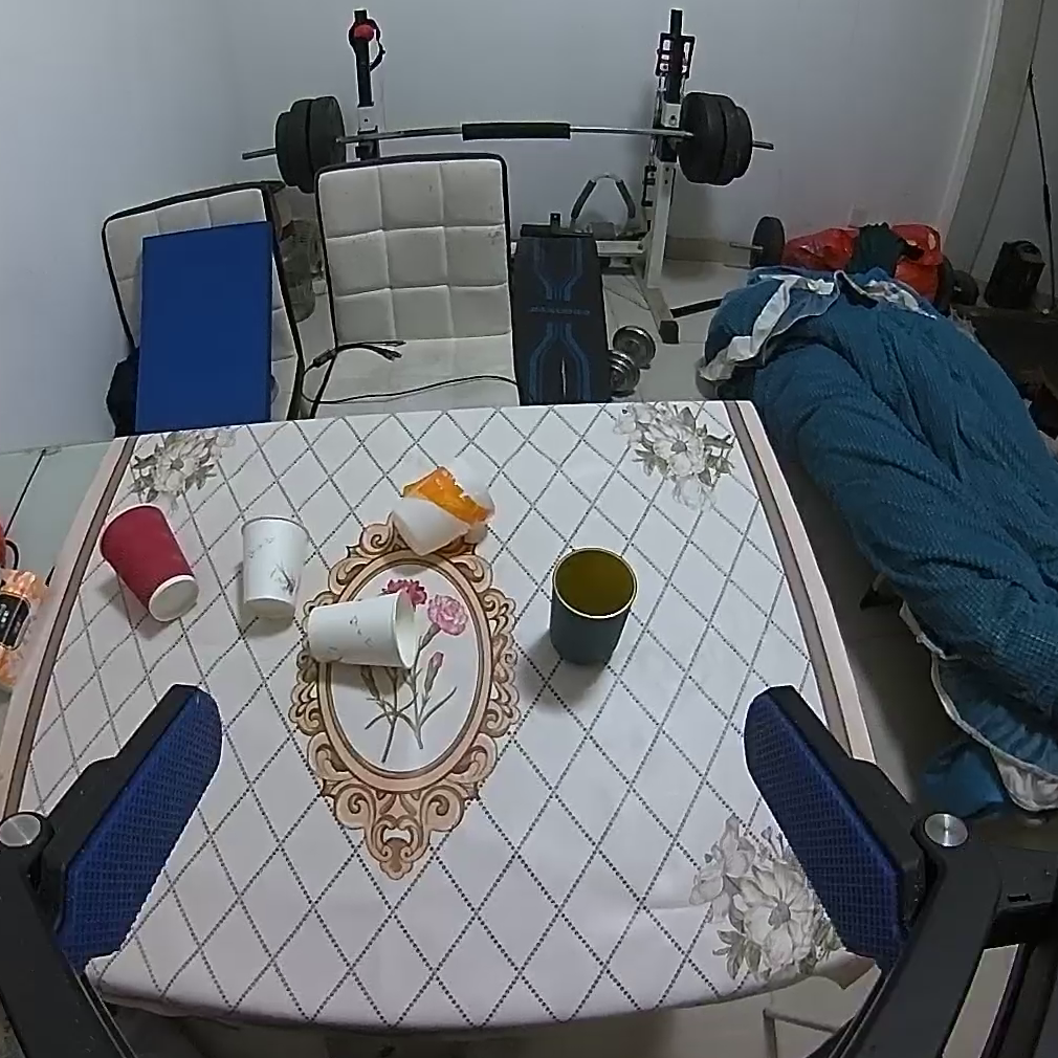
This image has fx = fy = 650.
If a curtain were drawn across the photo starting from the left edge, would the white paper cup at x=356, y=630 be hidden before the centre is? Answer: yes
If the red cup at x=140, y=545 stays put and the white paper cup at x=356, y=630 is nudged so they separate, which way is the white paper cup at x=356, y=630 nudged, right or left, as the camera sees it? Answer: right
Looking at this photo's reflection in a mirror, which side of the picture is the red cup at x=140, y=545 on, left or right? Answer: right
